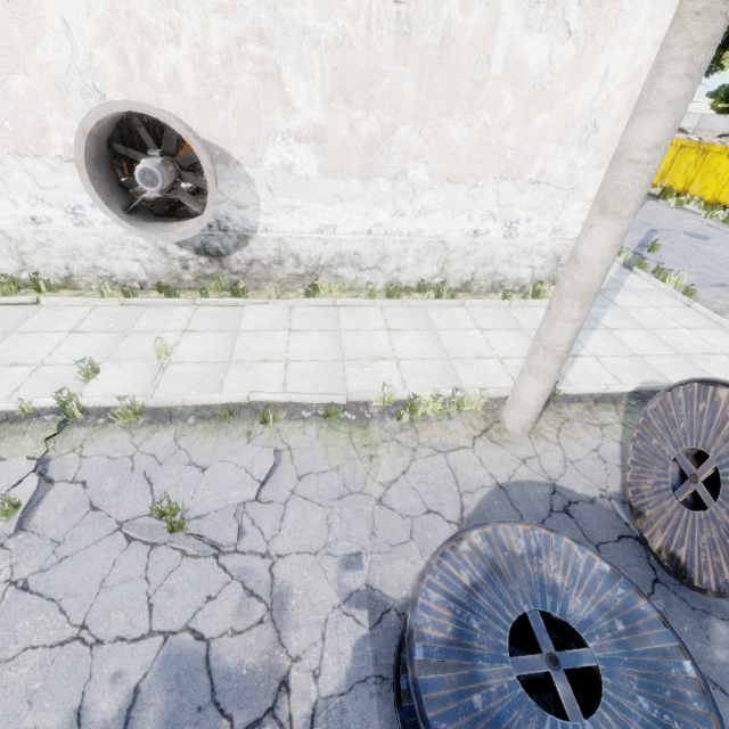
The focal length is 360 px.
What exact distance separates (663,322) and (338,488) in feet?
28.6

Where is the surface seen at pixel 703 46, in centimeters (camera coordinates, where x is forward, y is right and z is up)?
(282, 262, 246)

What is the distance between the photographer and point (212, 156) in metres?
6.79

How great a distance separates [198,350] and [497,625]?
5.99 metres

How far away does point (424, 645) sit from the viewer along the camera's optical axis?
2.60 m

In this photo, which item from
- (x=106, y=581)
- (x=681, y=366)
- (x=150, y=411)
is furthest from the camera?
(x=681, y=366)

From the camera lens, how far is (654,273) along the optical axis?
1076 centimetres

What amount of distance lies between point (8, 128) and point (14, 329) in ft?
11.3

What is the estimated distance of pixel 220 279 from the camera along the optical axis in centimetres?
816

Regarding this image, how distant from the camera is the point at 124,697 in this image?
293 cm

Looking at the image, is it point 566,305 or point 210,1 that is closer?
point 566,305

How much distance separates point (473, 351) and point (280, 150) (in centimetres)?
528

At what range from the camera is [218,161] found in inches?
269

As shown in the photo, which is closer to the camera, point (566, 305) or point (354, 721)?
point (354, 721)

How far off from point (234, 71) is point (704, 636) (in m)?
9.64

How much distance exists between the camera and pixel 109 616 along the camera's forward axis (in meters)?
3.35

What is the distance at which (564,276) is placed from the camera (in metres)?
4.20

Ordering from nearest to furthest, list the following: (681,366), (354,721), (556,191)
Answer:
(354,721) → (681,366) → (556,191)

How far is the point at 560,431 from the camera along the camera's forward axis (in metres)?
5.57

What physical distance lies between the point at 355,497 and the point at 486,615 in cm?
201

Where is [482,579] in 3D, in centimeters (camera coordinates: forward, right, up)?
(298, 96, -176)

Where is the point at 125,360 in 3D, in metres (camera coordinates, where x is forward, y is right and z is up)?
(6.19, -4.05, 0.07)
